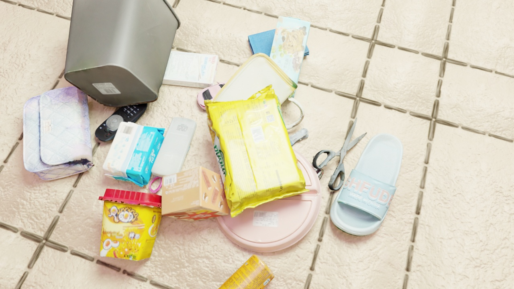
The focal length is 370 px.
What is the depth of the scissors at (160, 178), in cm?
80.1
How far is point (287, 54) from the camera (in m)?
0.823
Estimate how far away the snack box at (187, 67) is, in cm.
89.6
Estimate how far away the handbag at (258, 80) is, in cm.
81.4
